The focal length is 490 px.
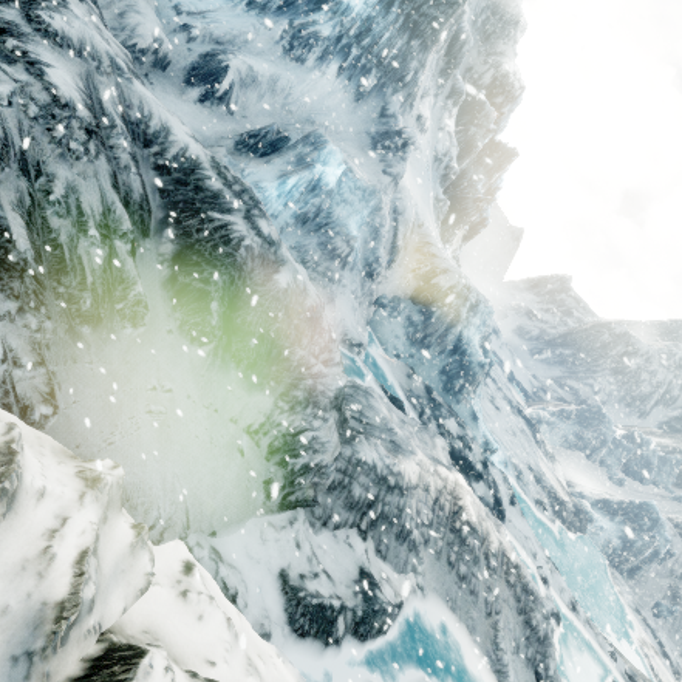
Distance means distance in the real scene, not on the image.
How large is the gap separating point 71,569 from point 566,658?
21.9 meters

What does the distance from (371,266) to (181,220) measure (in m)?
12.9

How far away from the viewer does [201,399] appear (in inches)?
385

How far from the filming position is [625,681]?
24716mm

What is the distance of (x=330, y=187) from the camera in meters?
19.4

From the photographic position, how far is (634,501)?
153 feet

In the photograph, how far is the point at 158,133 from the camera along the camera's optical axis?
35.1ft

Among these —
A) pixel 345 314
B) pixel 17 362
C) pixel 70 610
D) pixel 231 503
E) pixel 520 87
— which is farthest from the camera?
pixel 520 87

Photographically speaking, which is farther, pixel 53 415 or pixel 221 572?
pixel 221 572

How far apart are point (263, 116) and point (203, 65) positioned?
122 inches

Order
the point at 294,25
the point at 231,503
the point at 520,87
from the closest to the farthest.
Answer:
the point at 231,503
the point at 294,25
the point at 520,87

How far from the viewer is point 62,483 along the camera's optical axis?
6.32 metres

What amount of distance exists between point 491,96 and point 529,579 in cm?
3764

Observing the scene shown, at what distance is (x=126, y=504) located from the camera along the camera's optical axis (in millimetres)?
7626

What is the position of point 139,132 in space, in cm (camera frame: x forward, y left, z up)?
(1038, 422, 444)

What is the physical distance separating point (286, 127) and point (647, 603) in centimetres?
4798

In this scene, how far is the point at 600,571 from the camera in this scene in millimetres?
38740

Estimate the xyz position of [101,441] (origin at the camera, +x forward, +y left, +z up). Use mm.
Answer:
(7701, 3482, -1426)

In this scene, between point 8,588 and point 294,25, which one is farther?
point 294,25

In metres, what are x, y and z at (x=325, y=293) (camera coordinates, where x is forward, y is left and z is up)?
(19.58, 0.56, 1.97)

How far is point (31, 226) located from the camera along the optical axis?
7.46 meters

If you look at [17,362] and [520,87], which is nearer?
[17,362]

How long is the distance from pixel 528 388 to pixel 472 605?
68.9m
